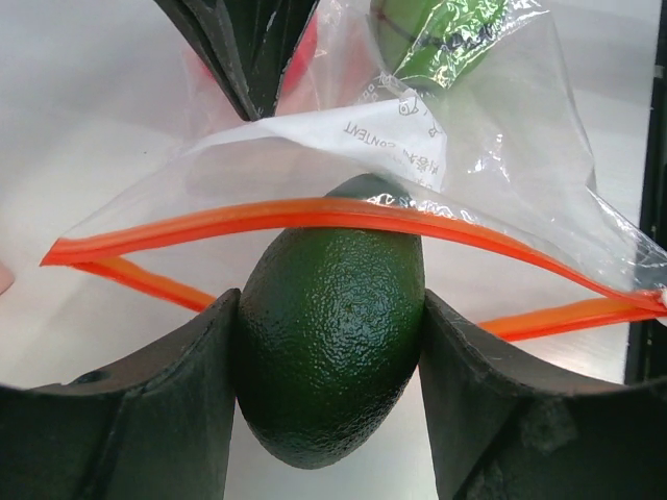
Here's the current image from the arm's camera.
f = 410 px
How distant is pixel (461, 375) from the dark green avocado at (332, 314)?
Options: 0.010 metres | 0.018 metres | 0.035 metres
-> 0.035 metres
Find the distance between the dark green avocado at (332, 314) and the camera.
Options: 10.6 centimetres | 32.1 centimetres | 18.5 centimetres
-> 10.6 centimetres
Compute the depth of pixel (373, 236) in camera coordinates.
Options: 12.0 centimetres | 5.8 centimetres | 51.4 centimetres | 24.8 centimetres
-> 12.0 centimetres
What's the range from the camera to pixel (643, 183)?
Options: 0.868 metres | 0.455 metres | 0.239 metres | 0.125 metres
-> 0.239 metres
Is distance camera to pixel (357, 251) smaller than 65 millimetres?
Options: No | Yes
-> No
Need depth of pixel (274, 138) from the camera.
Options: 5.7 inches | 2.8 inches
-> 5.7 inches
